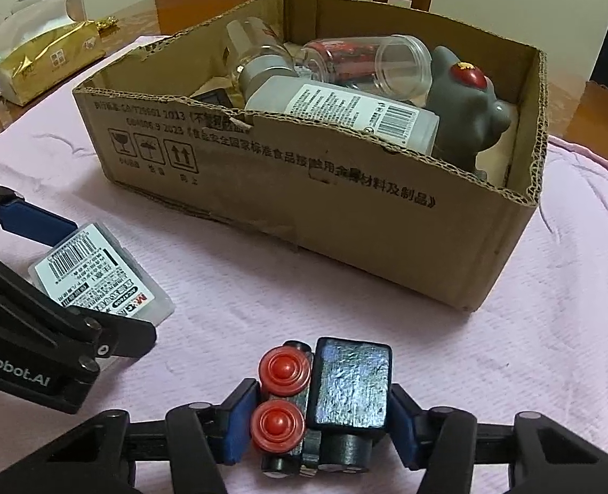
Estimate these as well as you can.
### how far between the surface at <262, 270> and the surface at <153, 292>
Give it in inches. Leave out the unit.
2.2

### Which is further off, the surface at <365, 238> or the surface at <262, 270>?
surface at <262, 270>

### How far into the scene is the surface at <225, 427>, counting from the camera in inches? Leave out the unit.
3.8

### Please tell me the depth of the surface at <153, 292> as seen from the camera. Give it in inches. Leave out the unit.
7.2

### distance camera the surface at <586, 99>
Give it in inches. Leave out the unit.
15.0

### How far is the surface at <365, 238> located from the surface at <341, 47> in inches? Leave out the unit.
6.0

